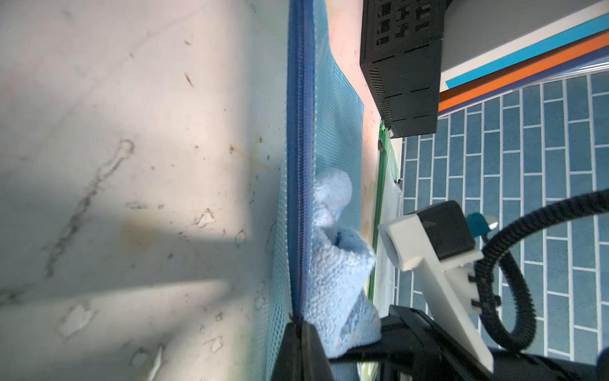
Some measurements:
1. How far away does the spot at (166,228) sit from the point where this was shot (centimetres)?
8.1 cm
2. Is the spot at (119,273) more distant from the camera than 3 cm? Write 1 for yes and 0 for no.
1
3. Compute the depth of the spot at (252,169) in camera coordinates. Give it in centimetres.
11.7 cm
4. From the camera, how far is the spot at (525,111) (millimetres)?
578 mm
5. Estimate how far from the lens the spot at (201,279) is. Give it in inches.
3.7 in
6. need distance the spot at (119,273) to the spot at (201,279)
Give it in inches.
1.2 in
